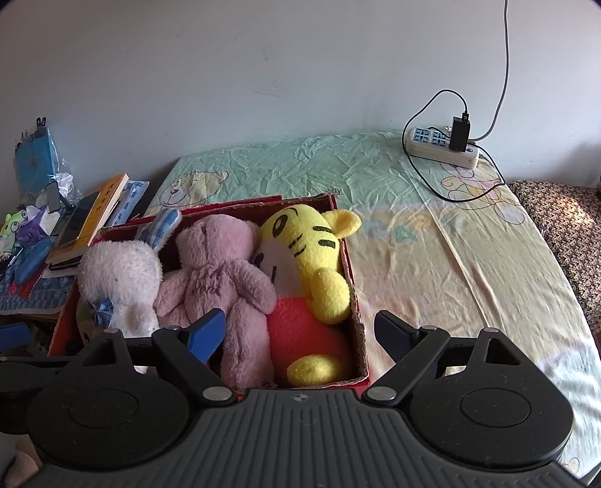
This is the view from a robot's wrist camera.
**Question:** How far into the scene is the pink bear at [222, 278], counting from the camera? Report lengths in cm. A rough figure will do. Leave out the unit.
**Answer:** 20

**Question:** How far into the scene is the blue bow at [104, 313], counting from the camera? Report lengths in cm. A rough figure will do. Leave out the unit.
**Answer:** 17

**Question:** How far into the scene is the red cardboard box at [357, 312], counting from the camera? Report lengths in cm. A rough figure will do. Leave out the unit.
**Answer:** 19

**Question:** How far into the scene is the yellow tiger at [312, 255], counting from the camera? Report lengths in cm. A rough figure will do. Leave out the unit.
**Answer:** 21

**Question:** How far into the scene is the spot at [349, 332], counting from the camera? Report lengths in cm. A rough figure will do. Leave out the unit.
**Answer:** 20

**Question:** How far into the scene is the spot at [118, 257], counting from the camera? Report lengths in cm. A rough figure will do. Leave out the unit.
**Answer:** 17

